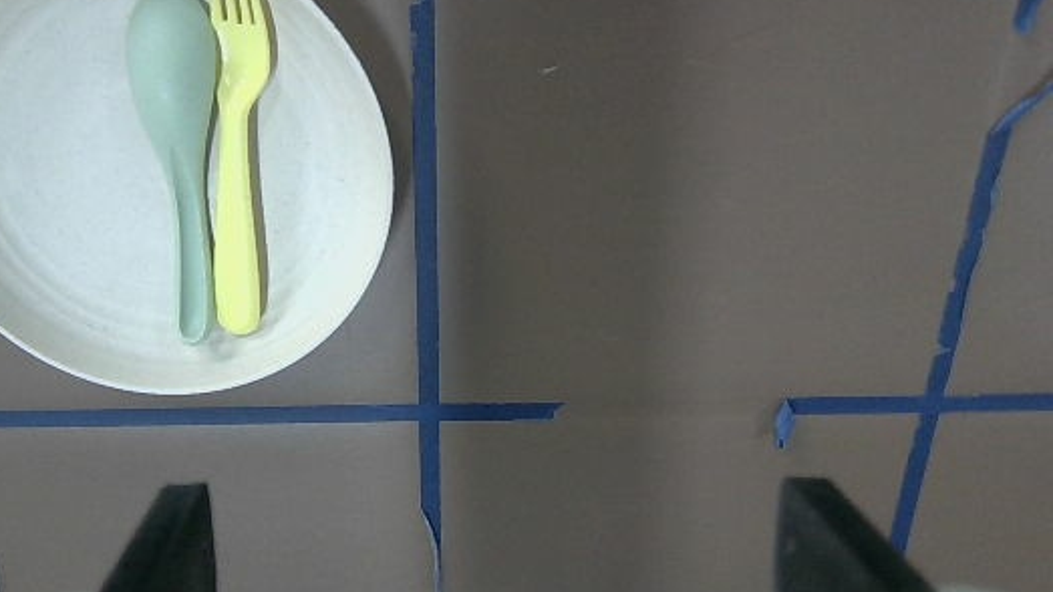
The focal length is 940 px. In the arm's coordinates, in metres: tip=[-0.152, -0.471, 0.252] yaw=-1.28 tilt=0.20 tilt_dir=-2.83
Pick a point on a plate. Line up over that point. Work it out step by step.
Plate: at (29, 174)
Where the gripper would land: (461, 121)
Offset right in the picture ≈ -0.184 m
Offset up in the picture ≈ -0.018 m
Picture right, in the arm's axes = (cos(yaw), sin(yaw)) = (cos(-1.28), sin(-1.28)) = (0.287, -0.958)
Picture up, in the arm's axes = (-sin(yaw), cos(yaw)) = (0.958, 0.287)
Move = offset right × picture right + offset up × picture up = -0.184 × (0.287, -0.958) + (-0.018) × (0.958, 0.287) = (-0.070, 0.171) m
Goal = tip + move = (-0.152, -0.471) + (-0.070, 0.171) = (-0.222, -0.300) m
Distance to move = √((-0.070)² + 0.171²) = 0.185 m
Lined up to begin with (within 0.02 m)? 0.185 ≥ 0.02, so no
